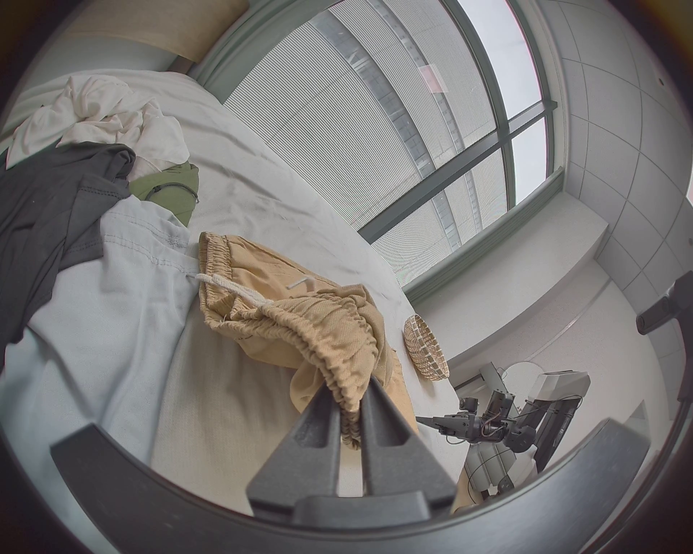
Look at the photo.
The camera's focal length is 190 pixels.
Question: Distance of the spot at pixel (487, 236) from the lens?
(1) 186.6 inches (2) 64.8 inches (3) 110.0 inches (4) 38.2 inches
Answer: 2

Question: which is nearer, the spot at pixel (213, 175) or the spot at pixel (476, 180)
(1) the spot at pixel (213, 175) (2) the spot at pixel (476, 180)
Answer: 1

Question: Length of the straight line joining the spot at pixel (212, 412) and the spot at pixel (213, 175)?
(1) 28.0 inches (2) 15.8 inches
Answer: 2

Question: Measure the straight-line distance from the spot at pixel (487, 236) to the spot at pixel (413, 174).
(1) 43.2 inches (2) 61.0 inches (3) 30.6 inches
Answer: 1

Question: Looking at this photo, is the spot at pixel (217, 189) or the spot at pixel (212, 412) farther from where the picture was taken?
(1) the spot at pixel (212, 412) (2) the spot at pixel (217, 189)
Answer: 2

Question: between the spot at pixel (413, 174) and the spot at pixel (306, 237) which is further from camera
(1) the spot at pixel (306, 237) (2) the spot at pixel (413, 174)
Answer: 2

